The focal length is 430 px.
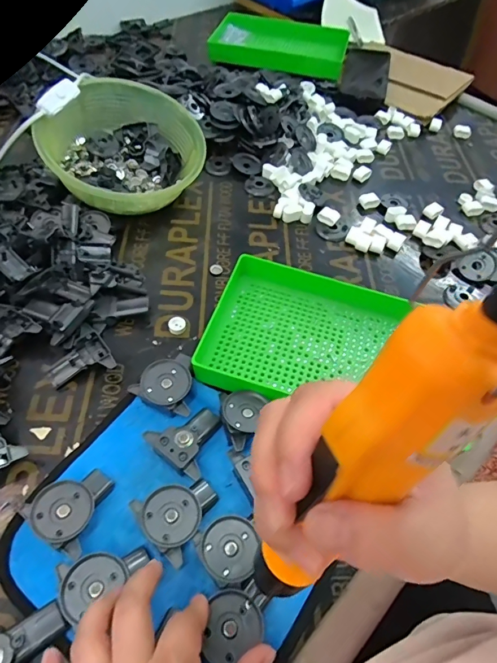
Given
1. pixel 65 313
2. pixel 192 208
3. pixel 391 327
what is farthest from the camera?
pixel 192 208

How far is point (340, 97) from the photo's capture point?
722 millimetres

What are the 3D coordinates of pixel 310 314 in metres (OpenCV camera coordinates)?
(0.066, -0.018, 0.452)

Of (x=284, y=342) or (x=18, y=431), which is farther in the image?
(x=284, y=342)

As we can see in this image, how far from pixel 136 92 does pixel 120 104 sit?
0.03 metres

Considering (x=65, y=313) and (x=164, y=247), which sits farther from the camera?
(x=164, y=247)

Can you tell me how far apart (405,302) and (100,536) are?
34.5cm

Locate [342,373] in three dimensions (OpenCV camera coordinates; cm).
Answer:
(9.1, 4.0, 41.2)

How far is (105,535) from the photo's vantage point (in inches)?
12.67

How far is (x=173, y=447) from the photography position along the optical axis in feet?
1.13

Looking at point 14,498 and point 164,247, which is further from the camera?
point 164,247

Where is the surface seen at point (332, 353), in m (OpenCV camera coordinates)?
(0.083, 0.022, 0.424)

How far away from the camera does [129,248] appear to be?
19.80 inches

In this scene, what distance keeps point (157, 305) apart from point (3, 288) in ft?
0.50

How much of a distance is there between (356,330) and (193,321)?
170 millimetres

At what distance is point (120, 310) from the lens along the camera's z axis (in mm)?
436

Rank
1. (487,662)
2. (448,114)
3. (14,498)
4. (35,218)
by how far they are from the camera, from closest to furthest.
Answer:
(487,662)
(14,498)
(35,218)
(448,114)

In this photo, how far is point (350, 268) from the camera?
20.14 inches

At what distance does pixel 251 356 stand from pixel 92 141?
1.161 ft

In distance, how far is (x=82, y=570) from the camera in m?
0.29

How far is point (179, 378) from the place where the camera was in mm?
379

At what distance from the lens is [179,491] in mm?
325

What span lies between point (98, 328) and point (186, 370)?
0.11 m
